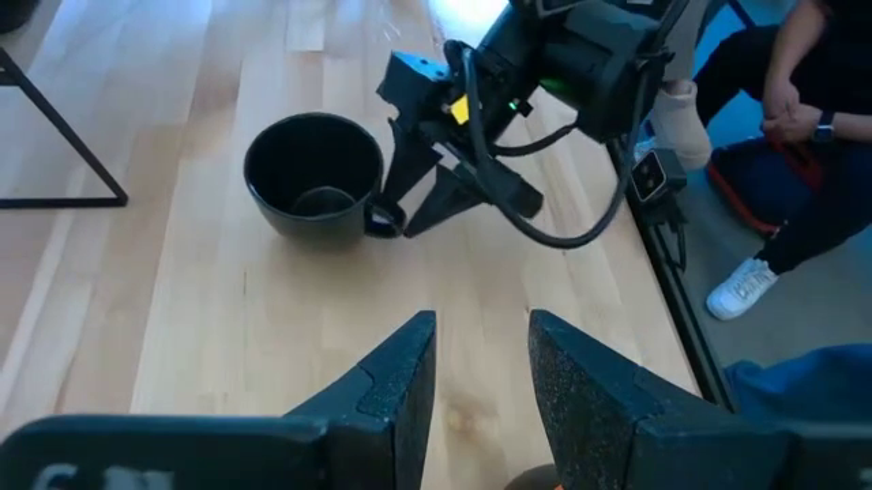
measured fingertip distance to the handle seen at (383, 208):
28.4 centimeters
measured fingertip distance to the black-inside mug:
34.5 centimeters
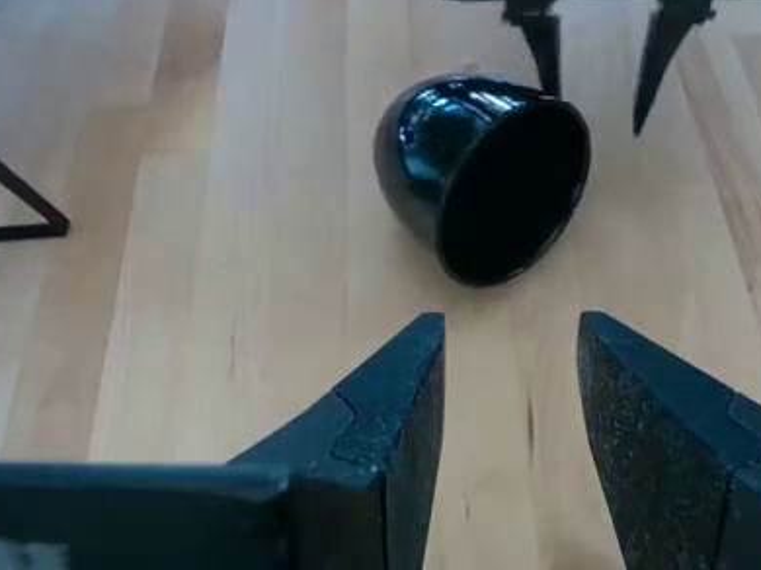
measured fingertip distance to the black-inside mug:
19.9 centimeters
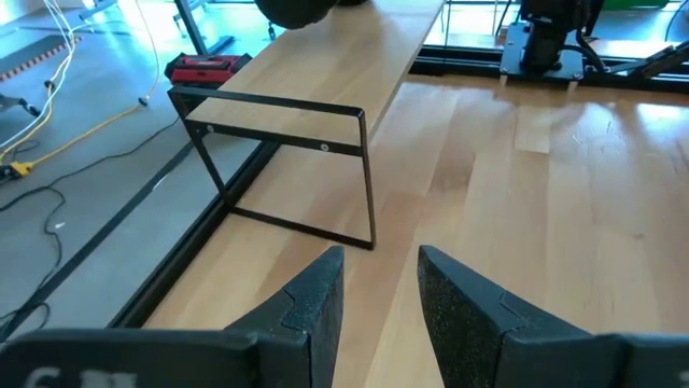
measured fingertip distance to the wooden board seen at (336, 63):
34.5 centimeters
